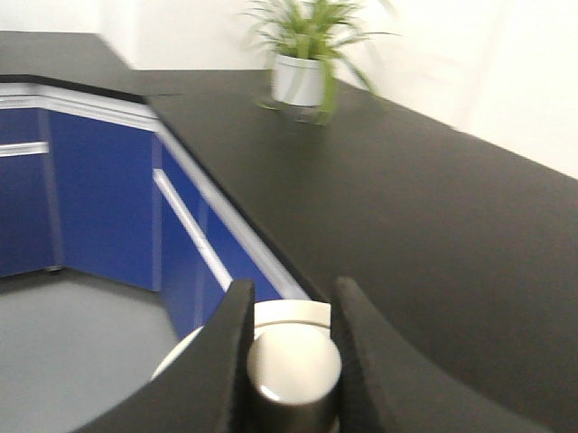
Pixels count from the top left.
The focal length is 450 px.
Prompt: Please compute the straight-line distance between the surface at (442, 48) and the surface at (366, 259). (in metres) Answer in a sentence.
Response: From the surface at (442, 48) to the surface at (366, 259) it is 0.834 m.

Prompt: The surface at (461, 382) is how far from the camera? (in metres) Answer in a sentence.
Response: Seen from the camera, the surface at (461, 382) lies at a depth of 0.443 m.

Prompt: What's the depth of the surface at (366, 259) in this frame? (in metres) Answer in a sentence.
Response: The distance between the lens and the surface at (366, 259) is 0.612 m.

